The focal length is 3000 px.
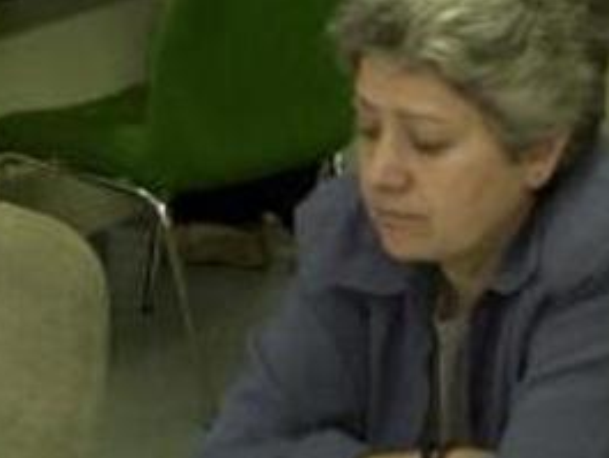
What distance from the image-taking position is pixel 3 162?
5.28 metres

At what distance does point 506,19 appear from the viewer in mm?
2536

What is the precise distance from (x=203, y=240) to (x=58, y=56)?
578mm

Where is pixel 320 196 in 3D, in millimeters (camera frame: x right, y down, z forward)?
(14, -29, 2676)

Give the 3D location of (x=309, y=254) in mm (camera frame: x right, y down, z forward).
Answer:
(4, 22, 2647)

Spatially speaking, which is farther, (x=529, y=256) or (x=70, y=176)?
(x=70, y=176)

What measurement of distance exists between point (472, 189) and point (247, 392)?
11.2 inches

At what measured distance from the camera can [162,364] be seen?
5406 mm

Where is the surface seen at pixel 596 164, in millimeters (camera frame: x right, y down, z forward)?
(247, -55, 2575)

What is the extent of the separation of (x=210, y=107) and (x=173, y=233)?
73cm

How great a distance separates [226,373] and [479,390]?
2.76m

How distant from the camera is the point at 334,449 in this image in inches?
99.6

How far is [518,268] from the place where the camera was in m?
2.53

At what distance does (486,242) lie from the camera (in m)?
2.55

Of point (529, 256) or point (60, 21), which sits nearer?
point (529, 256)

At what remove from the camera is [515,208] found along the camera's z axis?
8.37 ft

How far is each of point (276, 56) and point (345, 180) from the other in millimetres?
2434

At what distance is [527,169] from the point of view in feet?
8.34

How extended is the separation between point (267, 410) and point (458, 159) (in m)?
0.28

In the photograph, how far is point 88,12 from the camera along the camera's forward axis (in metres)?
5.86
